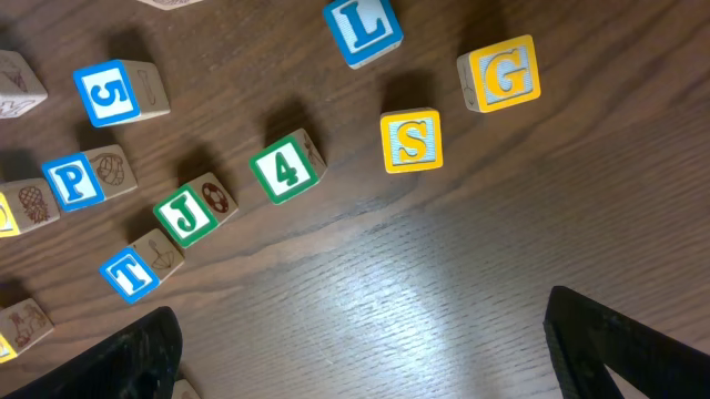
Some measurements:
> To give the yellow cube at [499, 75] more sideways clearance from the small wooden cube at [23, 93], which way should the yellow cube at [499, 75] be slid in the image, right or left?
Right.
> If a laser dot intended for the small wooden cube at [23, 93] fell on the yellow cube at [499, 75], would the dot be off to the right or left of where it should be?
Right.
